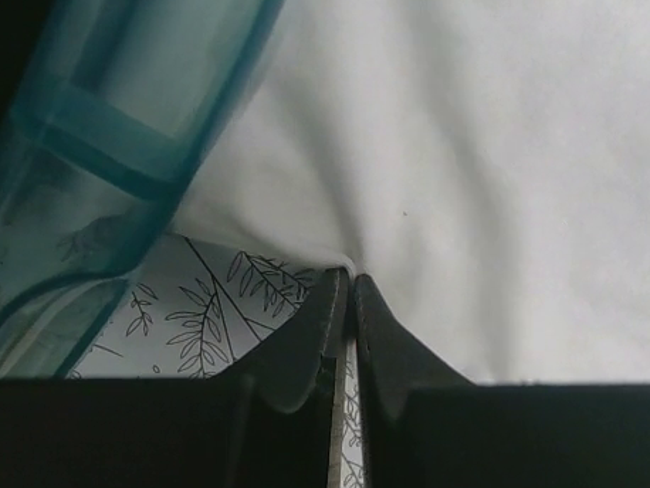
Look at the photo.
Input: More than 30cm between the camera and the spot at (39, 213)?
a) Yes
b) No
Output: b)
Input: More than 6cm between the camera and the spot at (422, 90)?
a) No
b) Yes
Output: b)
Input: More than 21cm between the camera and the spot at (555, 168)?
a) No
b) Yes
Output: a)
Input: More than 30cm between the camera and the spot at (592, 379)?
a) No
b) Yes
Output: a)
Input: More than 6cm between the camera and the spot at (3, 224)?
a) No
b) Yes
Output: b)
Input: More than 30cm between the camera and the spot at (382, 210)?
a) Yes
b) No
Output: b)
